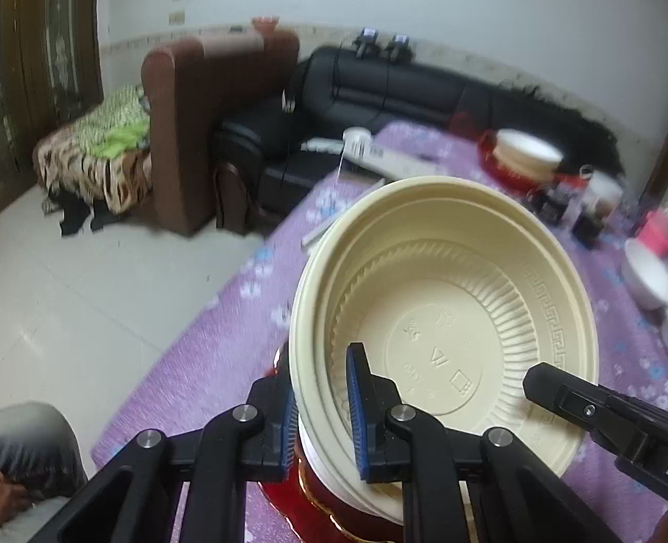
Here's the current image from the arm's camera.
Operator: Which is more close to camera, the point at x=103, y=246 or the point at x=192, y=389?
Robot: the point at x=192, y=389
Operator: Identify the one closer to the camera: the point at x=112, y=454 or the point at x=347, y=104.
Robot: the point at x=112, y=454
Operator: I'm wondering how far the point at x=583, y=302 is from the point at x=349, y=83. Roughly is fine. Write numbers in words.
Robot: one hundred sixty-one centimetres
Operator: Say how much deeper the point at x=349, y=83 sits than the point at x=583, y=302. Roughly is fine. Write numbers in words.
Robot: one hundred twenty-nine centimetres
